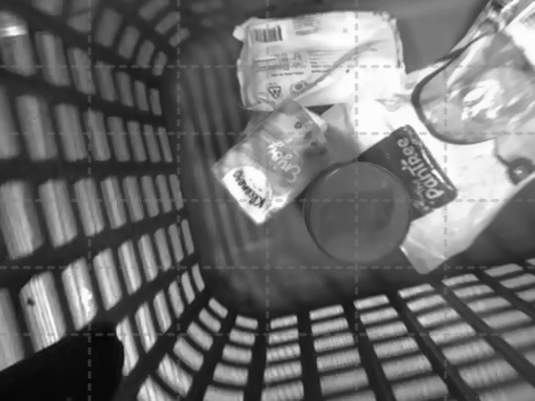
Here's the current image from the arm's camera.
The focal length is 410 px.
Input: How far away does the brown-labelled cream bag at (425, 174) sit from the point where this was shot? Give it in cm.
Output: 31.2 cm
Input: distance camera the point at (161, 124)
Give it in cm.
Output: 31.4 cm
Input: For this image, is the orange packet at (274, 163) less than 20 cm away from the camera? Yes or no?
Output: No
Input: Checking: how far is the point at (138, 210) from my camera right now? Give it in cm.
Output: 25.4 cm
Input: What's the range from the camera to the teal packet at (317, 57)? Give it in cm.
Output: 29.7 cm
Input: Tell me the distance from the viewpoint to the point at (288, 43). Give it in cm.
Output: 30.0 cm
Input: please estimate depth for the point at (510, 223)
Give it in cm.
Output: 31.6 cm
